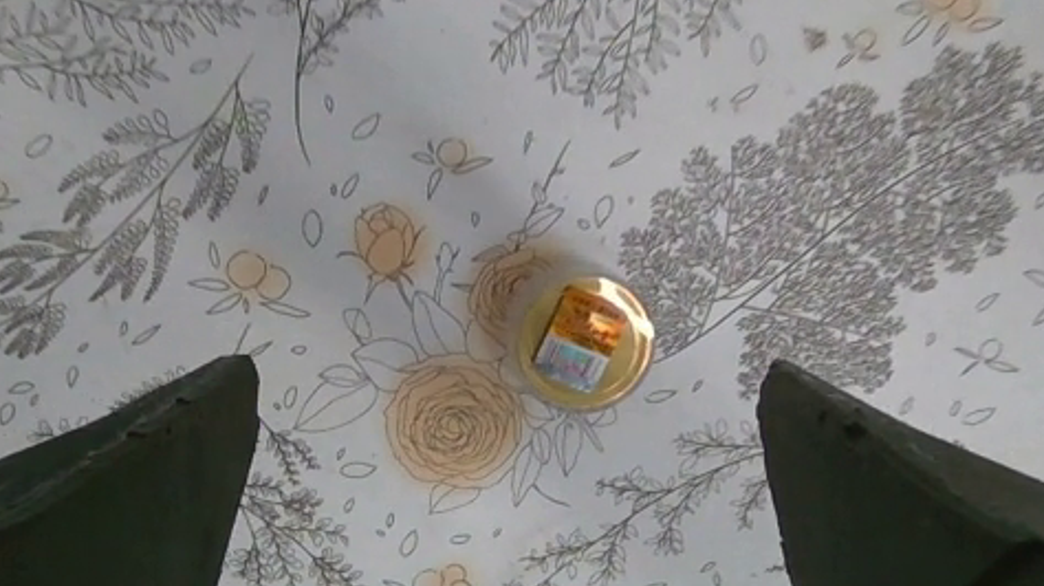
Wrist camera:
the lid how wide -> 1.4 in wide.
